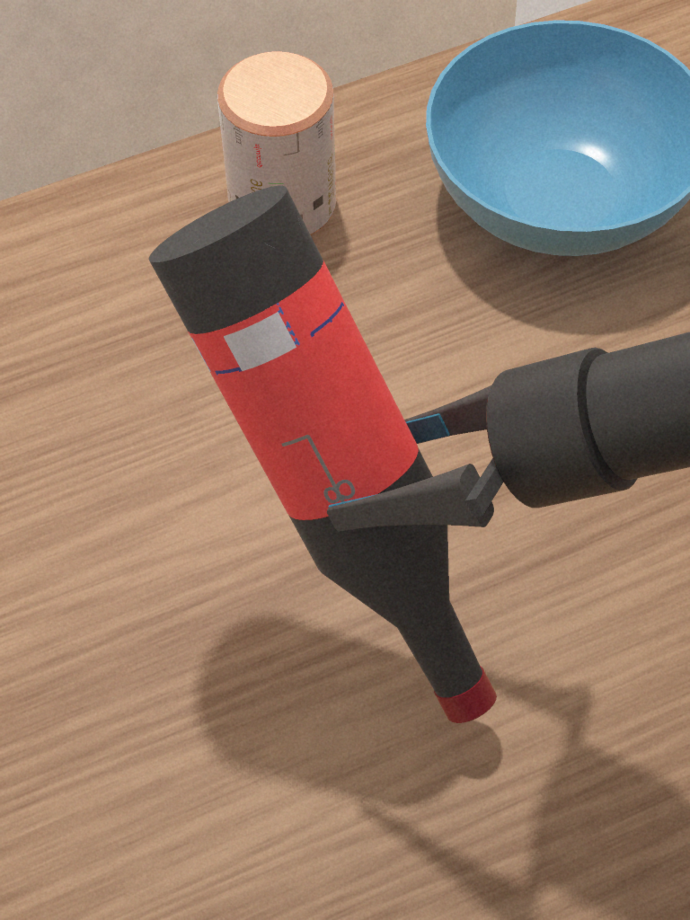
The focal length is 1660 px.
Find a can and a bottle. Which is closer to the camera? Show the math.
Can: at (280, 131), depth ~ 103.9 cm
Bottle: at (319, 419), depth ~ 81.0 cm
Comparison: 81.0 < 103.9
Closer to the camera: bottle
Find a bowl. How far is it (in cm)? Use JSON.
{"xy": [563, 136], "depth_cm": 117.1}
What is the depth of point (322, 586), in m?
0.985
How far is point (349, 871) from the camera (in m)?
0.891
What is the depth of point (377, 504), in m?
0.802
